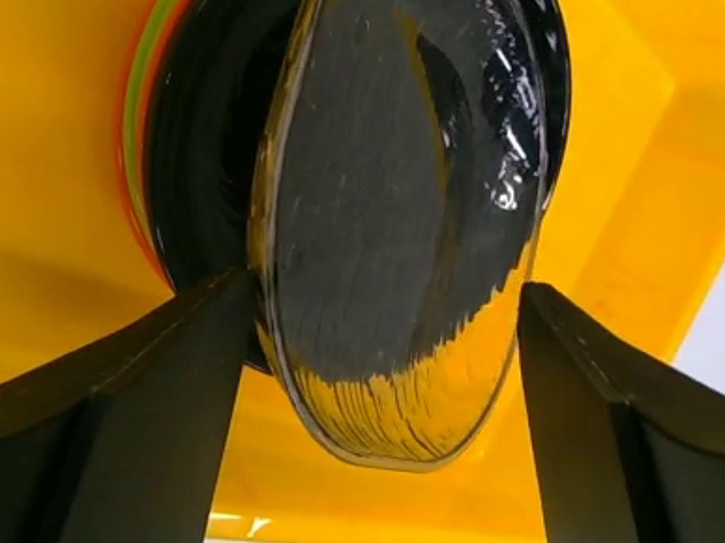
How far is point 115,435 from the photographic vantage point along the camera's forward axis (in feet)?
0.298

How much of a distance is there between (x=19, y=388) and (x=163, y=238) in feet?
0.298

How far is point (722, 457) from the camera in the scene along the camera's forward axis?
0.054m

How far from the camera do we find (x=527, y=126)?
0.205 metres

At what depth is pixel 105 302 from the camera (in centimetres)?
23.4

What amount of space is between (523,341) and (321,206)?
5.2 centimetres

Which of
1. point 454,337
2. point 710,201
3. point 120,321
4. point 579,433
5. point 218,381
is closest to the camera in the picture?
point 579,433

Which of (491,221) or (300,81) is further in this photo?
(491,221)

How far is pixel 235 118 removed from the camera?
0.179 m

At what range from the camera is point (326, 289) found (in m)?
0.165

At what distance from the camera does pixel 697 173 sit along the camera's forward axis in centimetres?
33.6

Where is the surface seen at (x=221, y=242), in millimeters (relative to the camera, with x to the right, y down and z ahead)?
(-35, -8, 188)

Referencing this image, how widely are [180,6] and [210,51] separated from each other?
0.013 meters

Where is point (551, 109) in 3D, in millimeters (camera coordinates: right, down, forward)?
(61, -52, 230)

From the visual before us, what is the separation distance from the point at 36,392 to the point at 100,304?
0.150 m

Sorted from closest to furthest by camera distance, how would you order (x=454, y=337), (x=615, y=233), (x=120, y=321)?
(x=454, y=337), (x=120, y=321), (x=615, y=233)

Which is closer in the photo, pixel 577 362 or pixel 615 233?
pixel 577 362

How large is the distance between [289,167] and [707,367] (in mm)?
432

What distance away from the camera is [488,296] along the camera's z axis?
203mm

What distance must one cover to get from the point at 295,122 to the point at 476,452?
0.261 m

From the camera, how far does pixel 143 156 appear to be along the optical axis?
0.570 feet

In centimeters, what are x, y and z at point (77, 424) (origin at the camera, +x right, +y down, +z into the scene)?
(-3.0, 1.6, 8.2)

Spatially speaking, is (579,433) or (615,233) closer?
(579,433)
